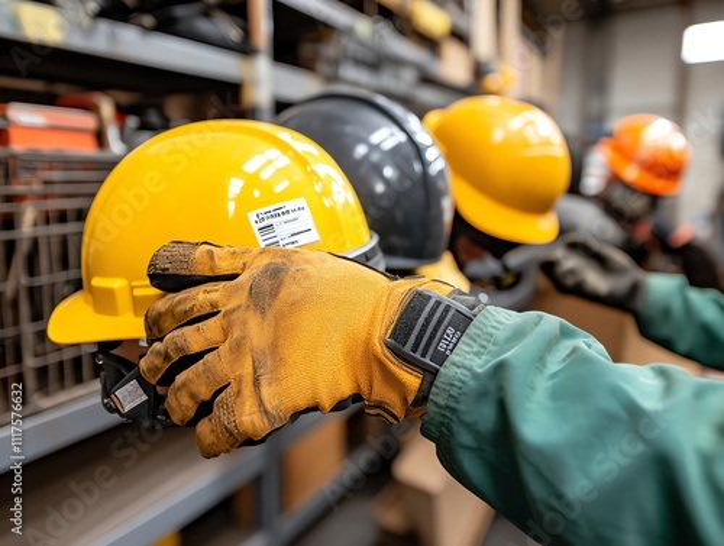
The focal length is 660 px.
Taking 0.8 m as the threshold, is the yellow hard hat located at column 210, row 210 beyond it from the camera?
No.
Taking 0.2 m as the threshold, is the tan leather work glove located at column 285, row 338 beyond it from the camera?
Yes.
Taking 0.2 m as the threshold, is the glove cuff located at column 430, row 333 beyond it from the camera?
Yes.
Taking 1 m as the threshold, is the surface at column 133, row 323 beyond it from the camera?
No.
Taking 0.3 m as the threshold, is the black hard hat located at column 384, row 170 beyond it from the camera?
Yes.
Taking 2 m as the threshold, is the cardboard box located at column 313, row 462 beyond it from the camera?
No.
